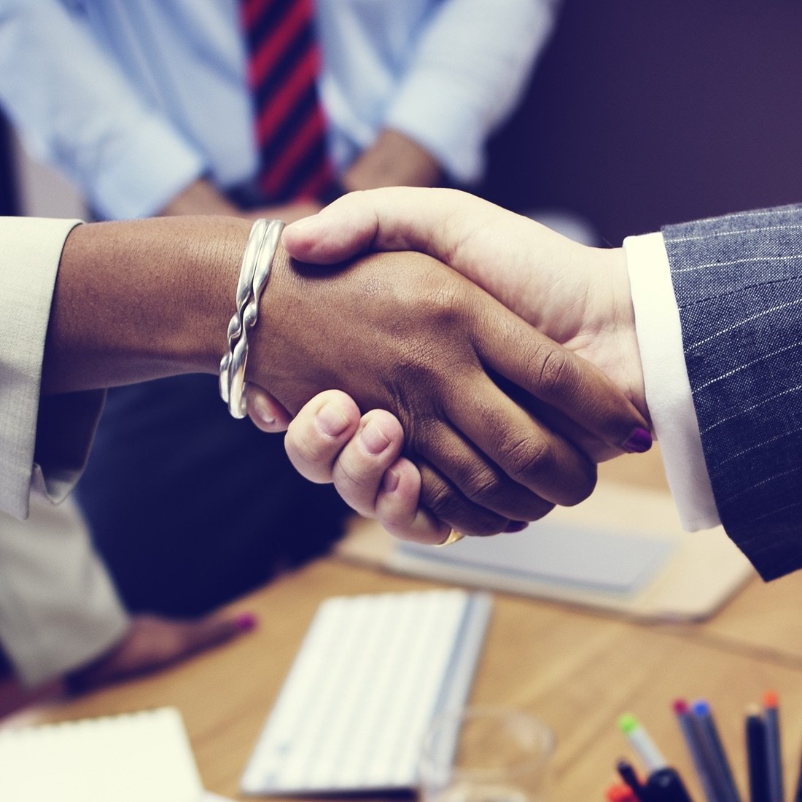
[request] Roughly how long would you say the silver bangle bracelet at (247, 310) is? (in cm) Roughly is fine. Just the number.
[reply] 7
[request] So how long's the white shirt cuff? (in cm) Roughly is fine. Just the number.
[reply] 10
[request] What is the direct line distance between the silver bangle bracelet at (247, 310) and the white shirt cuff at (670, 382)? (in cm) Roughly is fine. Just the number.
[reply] 14
